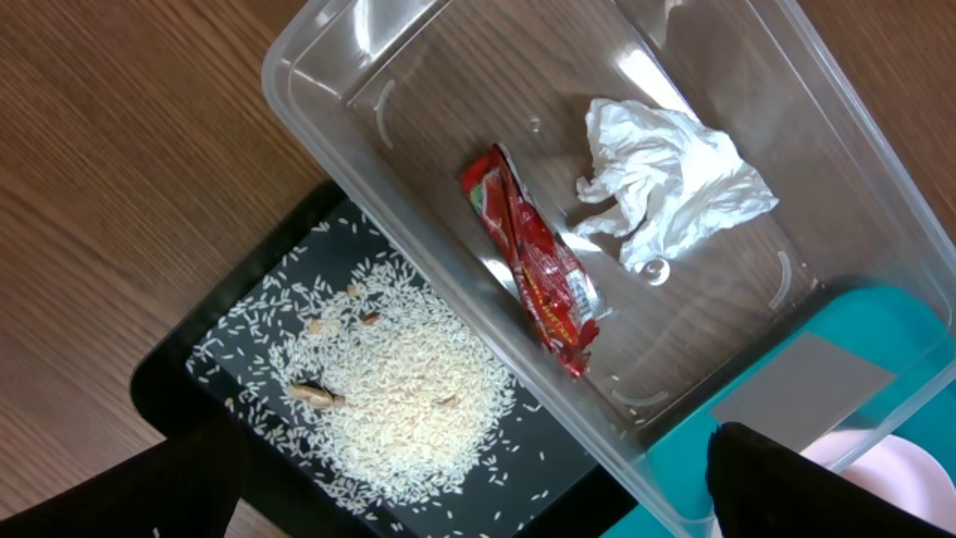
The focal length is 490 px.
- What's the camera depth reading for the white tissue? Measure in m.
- around 0.264 meters
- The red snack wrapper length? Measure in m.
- around 0.129 meters
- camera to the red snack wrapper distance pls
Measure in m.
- around 0.287 meters
